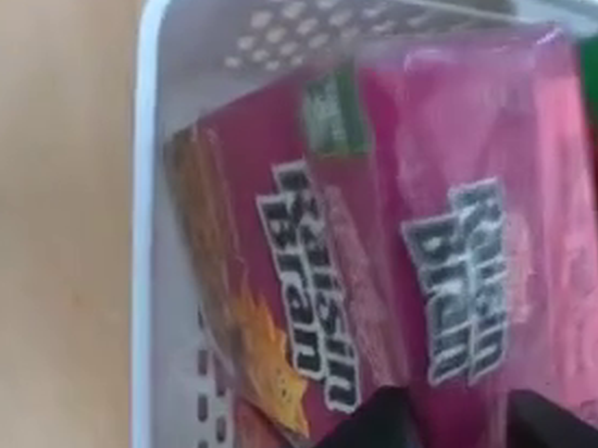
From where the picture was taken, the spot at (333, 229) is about 4.1in away.
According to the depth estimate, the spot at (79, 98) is 8.4in from the camera.
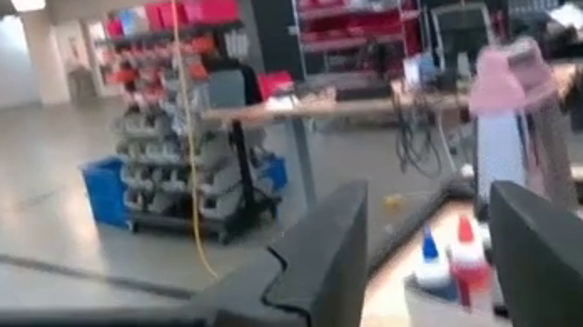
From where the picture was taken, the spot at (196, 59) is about 120.8in away.
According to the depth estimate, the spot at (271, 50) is 235.1in from the camera.
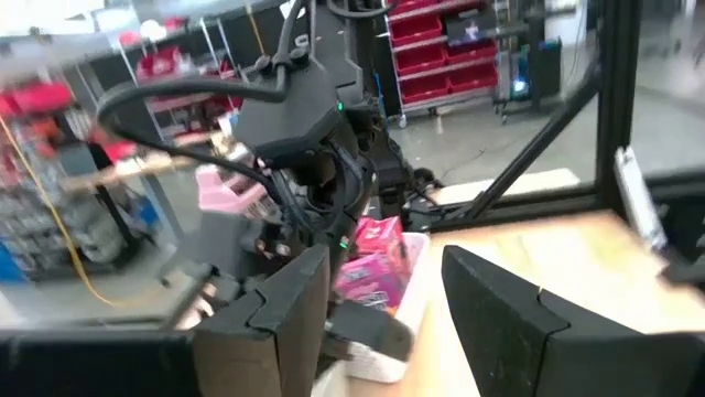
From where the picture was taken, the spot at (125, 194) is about 118.4in away.
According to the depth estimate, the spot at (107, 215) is 109.5in from the camera.
